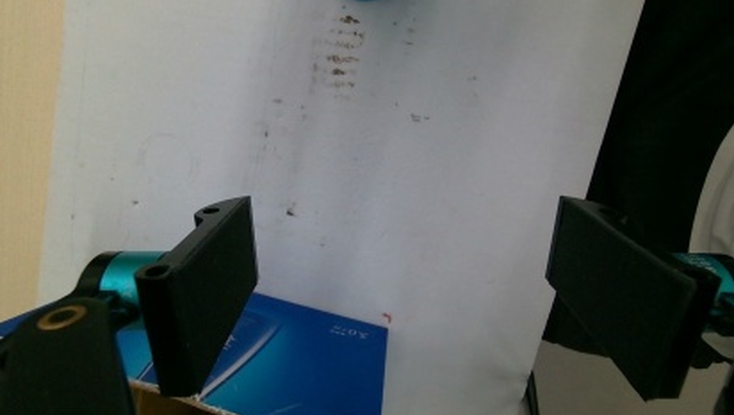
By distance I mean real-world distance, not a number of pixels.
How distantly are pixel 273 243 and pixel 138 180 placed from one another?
0.14m

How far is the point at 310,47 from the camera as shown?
344 millimetres

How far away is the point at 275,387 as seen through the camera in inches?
10.05

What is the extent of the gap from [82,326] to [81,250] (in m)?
0.41

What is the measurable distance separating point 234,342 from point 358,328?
0.11 m

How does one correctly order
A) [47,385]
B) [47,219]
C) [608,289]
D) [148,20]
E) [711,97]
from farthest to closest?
[47,219]
[148,20]
[711,97]
[608,289]
[47,385]

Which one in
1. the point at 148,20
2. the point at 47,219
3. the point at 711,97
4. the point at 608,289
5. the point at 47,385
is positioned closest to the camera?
the point at 47,385

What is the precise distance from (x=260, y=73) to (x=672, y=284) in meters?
0.35

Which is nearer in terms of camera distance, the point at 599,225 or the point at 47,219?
the point at 599,225

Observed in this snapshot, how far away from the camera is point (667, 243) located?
0.34 metres

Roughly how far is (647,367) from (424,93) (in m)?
0.30

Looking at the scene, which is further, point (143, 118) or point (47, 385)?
point (143, 118)

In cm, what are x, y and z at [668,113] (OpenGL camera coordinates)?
(25.7, 8.0, -32.6)

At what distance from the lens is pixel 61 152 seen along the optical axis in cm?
37.7

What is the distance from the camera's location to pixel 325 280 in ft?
1.21

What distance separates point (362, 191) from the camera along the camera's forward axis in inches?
14.02

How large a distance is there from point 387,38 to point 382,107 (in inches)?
2.35

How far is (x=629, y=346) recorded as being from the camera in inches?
2.98

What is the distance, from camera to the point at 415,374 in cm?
37.4

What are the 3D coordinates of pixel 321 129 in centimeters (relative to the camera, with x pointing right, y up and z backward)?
(-4.1, 7.1, -35.2)

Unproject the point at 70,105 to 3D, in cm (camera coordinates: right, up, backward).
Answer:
(-28.5, 9.7, -37.0)

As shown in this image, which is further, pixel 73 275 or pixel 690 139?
pixel 73 275

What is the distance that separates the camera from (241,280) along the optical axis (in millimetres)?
96
